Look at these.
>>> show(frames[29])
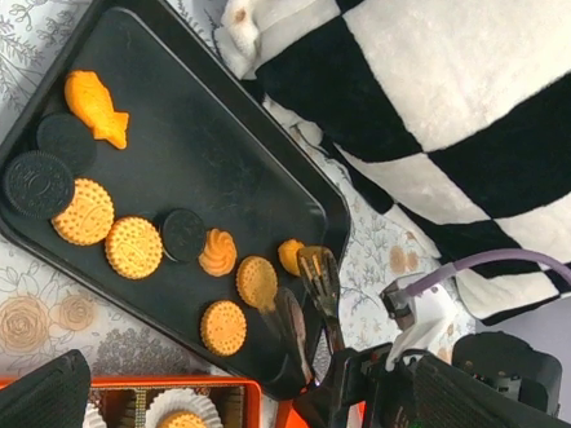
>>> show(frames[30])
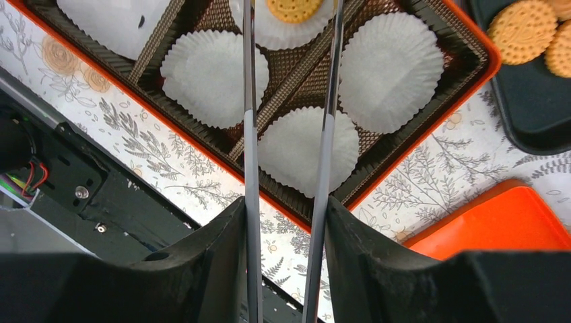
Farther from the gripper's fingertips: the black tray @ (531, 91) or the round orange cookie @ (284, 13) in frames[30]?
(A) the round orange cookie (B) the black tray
B
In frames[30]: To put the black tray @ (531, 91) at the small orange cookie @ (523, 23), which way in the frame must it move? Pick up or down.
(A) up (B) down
A
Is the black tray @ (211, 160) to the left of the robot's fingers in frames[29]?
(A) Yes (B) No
A
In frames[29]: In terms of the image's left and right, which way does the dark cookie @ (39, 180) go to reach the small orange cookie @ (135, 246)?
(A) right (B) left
A
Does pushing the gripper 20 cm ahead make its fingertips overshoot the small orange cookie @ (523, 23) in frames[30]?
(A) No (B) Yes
B
